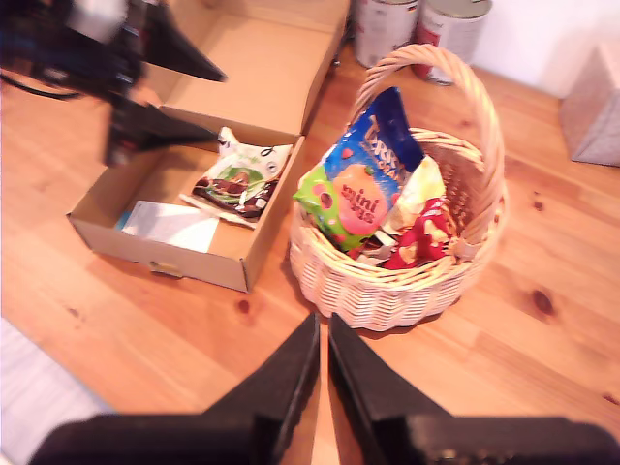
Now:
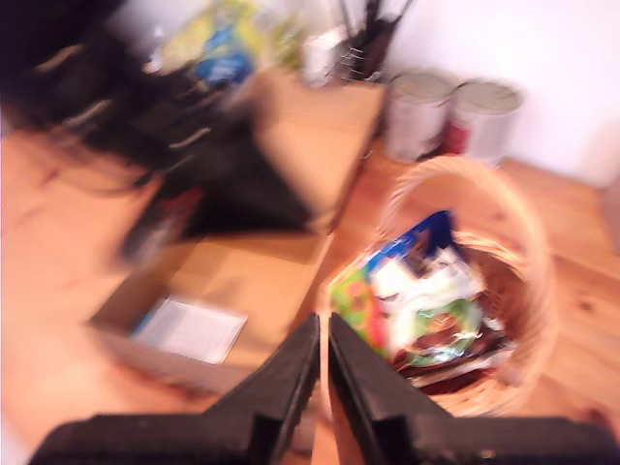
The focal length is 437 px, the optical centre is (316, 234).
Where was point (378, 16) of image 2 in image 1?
out of view
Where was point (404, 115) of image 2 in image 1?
[377, 18]
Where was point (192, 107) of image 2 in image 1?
moved
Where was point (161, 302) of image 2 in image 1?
[139, 202]
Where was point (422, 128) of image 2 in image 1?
[393, 32]
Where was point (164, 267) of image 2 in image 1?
[139, 168]
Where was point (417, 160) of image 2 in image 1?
hidden
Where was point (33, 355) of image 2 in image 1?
[16, 250]
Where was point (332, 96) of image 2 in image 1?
out of view
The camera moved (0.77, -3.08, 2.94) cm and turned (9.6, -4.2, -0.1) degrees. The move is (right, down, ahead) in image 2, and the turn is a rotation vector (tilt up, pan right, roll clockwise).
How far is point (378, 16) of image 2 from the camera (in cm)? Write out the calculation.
Match in image 1: out of view, so can't triangulate
Estimated depth ≈ 67.3 cm
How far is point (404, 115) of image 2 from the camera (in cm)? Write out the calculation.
Match in image 1: (377, 18)
Lens distortion: small
Corrected for the turn = (377, 18) rotated by (-9.6, 4.2, 0.1) degrees = (405, 101)
Disparity in y = 101 - 115 = -14 px
Pixels from centre = 101 - 234 = -133 px
Depth = (focal length · move down - pixels from centre · move ahead) / disparity = (437 · (-3.08) - (-133) · 2.94) / (-14) = (-1345.96 - (-391.02)) / (-14) = -954.94 / (-14) = 68.2 cm
